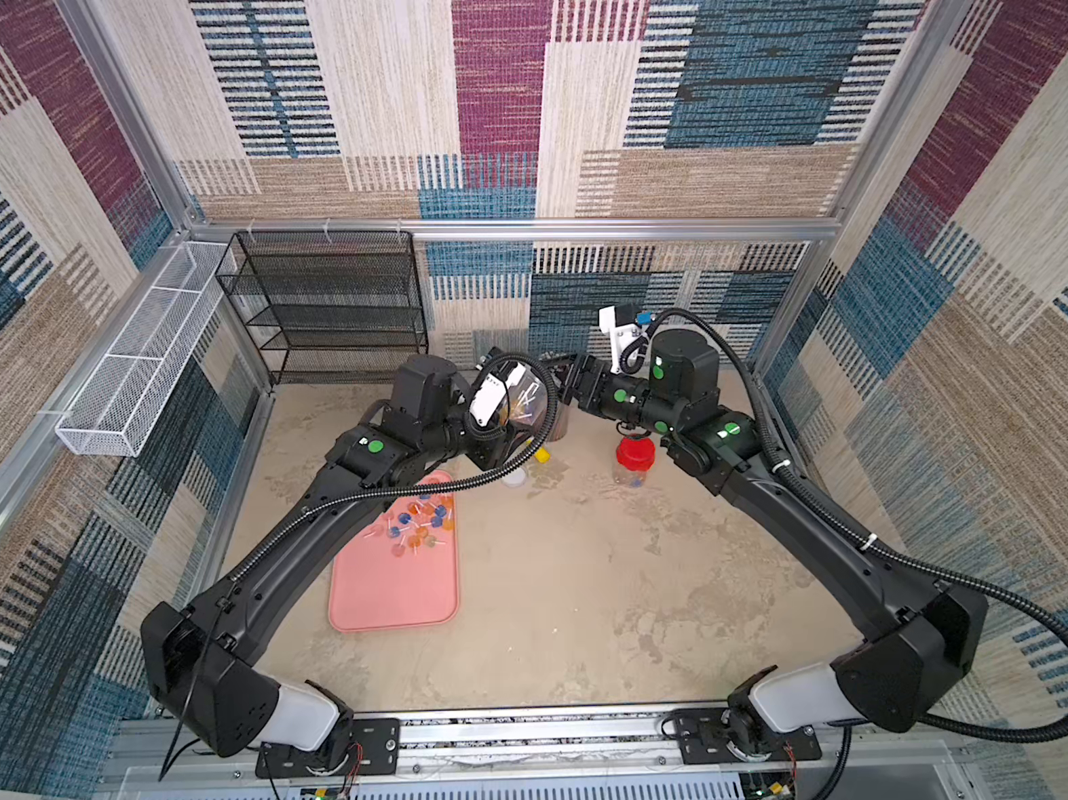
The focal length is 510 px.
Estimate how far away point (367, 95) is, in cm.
79.4
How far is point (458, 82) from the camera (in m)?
0.78
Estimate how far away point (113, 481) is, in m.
0.78
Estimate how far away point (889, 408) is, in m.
0.87
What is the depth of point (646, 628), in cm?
86.2
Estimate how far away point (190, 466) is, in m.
0.97
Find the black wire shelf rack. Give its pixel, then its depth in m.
(309, 302), 1.106 m
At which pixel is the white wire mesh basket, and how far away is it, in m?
(111, 413), 0.714 m
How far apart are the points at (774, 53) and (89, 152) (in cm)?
100.8
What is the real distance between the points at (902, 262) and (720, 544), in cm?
55.3
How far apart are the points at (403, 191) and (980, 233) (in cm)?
86.3
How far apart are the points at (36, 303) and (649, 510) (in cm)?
99.9
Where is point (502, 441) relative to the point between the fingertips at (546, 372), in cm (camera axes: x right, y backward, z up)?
-6.2, 7.8, -9.3
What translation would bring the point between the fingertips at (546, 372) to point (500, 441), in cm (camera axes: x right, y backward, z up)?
-6.5, 8.0, -9.2
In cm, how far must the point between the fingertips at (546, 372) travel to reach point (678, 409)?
21.7
